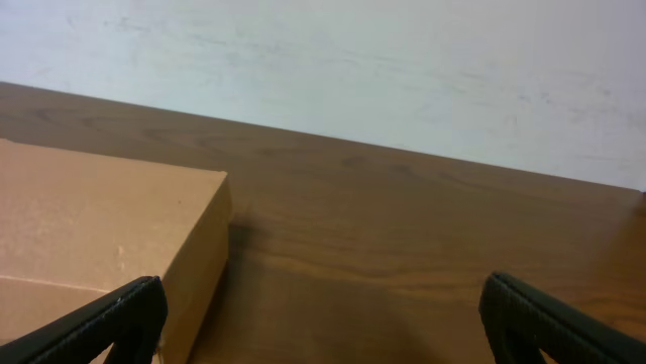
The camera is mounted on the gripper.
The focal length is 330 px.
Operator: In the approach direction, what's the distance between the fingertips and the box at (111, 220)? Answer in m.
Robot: The box at (111, 220) is 0.098 meters ahead.
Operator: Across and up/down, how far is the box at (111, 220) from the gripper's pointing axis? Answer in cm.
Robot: You'd move 12.8 centimeters left and 3.4 centimeters down.
